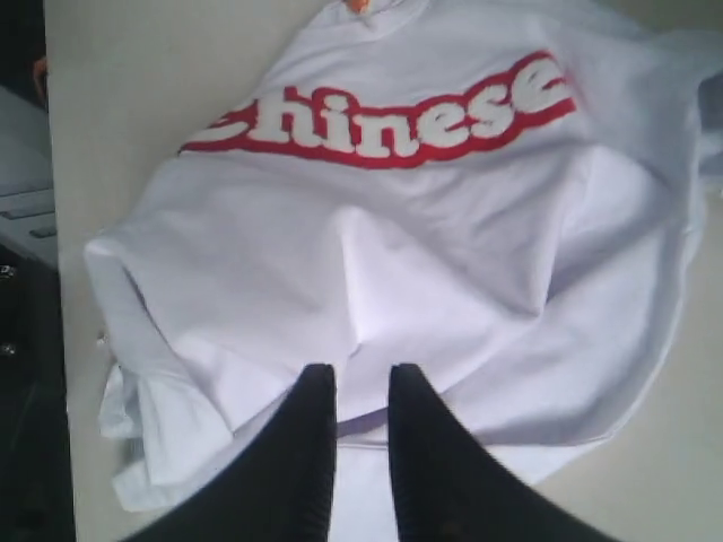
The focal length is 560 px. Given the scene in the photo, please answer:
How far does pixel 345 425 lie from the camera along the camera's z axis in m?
0.264

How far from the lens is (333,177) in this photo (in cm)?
36.8

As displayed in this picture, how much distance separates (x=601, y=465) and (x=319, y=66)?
1.156 ft

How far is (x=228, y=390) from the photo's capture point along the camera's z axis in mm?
240

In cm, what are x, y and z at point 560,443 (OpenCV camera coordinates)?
(9.2, 8.9, 25.7)

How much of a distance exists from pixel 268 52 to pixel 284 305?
0.351m

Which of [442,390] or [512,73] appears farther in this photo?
[512,73]

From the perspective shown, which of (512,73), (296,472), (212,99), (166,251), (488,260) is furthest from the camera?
(212,99)

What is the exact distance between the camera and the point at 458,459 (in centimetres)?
8.0

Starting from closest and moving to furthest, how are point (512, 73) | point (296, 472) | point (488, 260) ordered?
point (296, 472)
point (488, 260)
point (512, 73)

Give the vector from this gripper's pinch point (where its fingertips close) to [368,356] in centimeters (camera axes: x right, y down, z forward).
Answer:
(0.3, 1.9, 15.3)

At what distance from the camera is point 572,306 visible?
0.292 meters

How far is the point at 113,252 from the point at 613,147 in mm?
290

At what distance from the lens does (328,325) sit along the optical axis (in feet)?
0.815

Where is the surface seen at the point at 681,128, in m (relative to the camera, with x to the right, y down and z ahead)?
(0.202, -0.075, 0.352)

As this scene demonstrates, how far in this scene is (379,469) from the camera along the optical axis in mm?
253

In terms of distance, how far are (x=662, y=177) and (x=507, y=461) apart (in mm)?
194

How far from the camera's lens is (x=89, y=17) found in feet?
2.155

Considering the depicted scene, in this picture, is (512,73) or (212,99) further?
(212,99)

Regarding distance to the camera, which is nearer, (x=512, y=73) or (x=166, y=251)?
(x=166, y=251)

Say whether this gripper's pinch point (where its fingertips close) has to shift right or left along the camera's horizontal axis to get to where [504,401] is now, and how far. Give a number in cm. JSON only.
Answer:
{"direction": "right", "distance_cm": 6.8}

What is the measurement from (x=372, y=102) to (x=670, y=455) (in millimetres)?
295

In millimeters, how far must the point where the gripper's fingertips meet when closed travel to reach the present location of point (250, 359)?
128

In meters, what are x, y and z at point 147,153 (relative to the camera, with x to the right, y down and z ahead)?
(-0.184, -0.083, 0.485)

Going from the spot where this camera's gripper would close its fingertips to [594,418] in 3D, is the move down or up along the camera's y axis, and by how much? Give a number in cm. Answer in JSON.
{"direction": "down", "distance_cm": 4.6}

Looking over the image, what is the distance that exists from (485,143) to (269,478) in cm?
33.0

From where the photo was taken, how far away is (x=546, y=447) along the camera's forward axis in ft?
0.833
